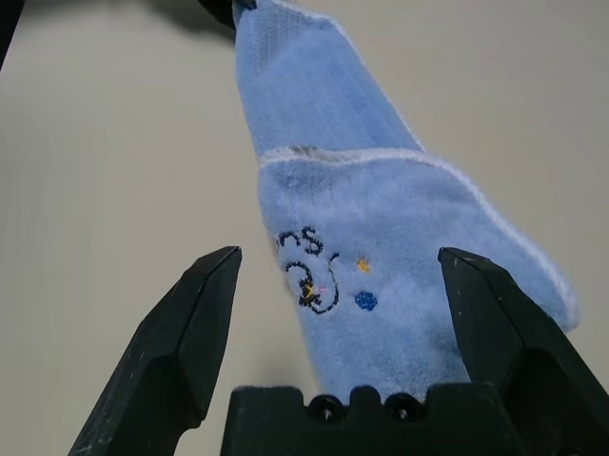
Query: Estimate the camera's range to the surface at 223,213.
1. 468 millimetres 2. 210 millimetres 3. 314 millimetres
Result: 2
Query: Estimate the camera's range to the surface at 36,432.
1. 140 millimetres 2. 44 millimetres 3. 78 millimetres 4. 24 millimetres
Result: 1
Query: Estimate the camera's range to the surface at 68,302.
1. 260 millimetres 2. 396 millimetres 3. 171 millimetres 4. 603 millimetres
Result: 3
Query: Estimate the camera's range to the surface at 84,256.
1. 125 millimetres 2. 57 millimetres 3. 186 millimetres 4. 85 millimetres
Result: 3
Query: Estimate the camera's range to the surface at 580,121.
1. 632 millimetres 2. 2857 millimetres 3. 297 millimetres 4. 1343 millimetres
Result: 3
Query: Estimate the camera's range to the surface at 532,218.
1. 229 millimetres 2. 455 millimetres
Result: 1
